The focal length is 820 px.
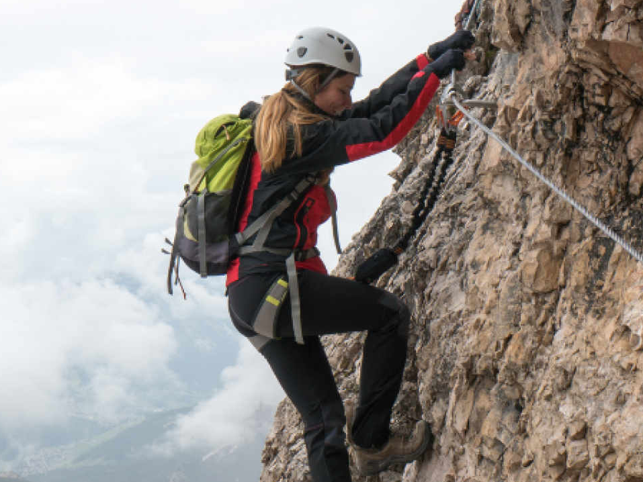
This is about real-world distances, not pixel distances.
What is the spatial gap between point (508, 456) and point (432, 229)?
8.62 ft

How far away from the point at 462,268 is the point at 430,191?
132cm

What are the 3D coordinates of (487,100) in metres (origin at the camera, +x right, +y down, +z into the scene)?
(1.44, -1.23, 7.67)

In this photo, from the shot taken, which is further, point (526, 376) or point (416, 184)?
point (416, 184)

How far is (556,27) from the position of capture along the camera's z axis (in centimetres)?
634

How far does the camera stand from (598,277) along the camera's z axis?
640 centimetres

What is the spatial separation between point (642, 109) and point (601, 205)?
2.37 feet

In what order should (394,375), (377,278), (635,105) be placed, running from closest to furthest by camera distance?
(635,105)
(394,375)
(377,278)

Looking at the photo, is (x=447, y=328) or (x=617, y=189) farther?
(x=447, y=328)

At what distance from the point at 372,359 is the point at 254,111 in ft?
7.93

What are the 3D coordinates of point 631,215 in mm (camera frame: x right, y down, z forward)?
(2157, -168, 6248)

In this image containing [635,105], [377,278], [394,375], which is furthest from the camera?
[377,278]

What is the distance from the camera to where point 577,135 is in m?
6.62

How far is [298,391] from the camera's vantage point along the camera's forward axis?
6948 millimetres

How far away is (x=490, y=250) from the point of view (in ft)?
24.6

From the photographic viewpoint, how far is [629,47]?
572 centimetres

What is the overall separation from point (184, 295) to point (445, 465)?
285 centimetres

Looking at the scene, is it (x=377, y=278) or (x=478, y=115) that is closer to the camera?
(x=478, y=115)

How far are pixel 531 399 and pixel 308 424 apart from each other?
1791 mm

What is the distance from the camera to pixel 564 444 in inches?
246

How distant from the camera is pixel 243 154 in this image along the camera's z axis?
6.63 meters

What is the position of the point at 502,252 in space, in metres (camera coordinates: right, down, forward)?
(1.52, 0.11, 7.33)

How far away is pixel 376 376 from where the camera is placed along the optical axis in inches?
294
